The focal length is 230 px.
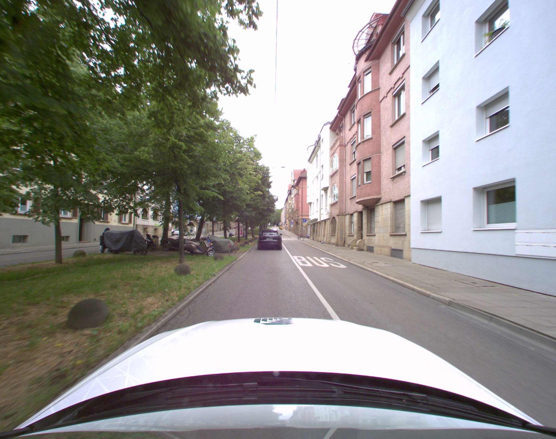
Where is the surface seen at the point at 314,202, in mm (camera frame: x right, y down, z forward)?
(5658, -2506, 36247)

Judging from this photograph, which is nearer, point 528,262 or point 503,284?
point 528,262

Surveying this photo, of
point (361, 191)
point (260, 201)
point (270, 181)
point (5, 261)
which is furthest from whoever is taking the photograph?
point (270, 181)

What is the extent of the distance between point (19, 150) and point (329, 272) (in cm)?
862

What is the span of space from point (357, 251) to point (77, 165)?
16.1 metres

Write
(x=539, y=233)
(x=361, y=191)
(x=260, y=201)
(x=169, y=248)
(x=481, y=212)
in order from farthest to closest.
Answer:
(x=260, y=201) → (x=361, y=191) → (x=169, y=248) → (x=481, y=212) → (x=539, y=233)

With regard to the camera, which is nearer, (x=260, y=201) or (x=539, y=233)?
(x=539, y=233)

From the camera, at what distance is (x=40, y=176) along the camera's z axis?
419cm

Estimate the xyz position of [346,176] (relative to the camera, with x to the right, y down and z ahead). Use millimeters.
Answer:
(6769, -4217, 23751)

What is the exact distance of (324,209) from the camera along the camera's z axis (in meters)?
29.4

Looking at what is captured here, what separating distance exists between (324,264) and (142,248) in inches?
386

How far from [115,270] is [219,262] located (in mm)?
3665

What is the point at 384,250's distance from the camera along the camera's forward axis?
49.3ft

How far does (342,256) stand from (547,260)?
29.0 feet

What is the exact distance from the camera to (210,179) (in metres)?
8.60

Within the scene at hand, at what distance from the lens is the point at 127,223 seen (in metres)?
28.8

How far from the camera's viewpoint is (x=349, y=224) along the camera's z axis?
2234 centimetres

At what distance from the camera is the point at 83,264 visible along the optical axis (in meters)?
8.18

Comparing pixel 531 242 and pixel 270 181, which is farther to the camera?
pixel 270 181

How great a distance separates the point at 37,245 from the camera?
17621 millimetres

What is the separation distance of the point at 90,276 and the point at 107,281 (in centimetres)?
92

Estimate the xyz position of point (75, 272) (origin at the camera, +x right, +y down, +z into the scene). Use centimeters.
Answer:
(-580, 151, 647)

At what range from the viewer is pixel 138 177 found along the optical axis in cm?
991
